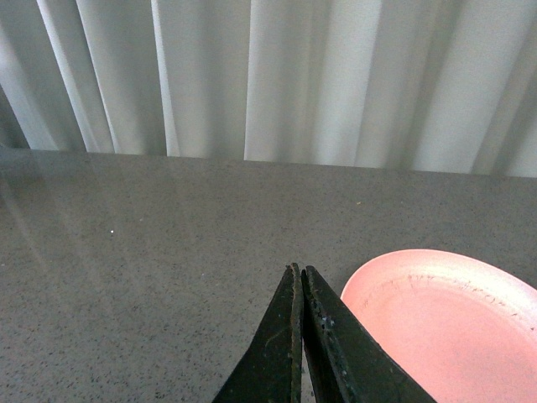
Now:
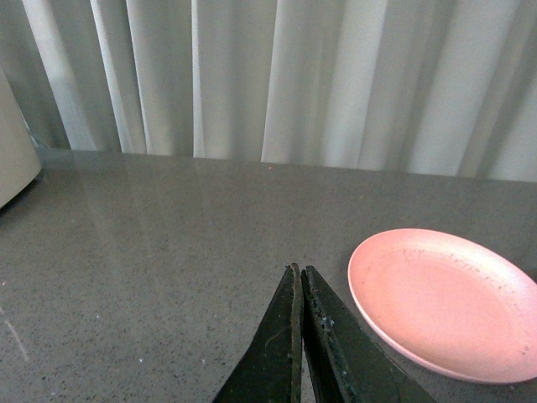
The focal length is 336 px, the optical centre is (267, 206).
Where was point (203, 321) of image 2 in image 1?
[151, 385]
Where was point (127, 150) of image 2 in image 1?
[92, 149]
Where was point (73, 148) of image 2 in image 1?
[32, 147]
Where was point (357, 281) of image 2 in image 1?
hidden
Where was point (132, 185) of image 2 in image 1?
[93, 192]
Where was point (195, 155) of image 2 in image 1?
[169, 154]
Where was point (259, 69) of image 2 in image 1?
[237, 52]
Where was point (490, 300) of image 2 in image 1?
[521, 346]
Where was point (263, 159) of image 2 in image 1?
[246, 157]
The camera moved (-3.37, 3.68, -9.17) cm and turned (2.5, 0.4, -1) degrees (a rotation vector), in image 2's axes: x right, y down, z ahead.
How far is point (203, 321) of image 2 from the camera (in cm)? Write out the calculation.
Same point in image 1: (151, 385)
Lens distortion: small
With the camera's turn undone = (151, 385) rotated by (-2.5, -0.4, 1) degrees = (142, 403)
Parallax in y = 403 - 321 = 82 px
Pixels from centre = 403 - 206 = 197 px
Depth = (focal length * move down - pixels from centre * move ahead) / parallax = (336 * 3.68 - 197 * (-9.17)) / 82 = (1236.48 - (-1806.49)) / 82 = 3042.97 / 82 = 37.1 cm
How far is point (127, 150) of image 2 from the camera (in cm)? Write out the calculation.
Same point in image 1: (92, 149)
Lens distortion: small
With the camera's turn undone = (92, 149) rotated by (-2.5, -0.4, 1) degrees = (91, 161)
Parallax in x = 91 - 127 = -36 px
Pixels from centre = 91 - 267 = -176 px
Depth = (focal length * move right - pixels from centre * move ahead) / parallax = (336 * (-3.37) - (-176) * (-9.17)) / (-36) = (-1132.32 - 1613.92) / (-36) = -2746.24 / (-36) = 76.3 cm
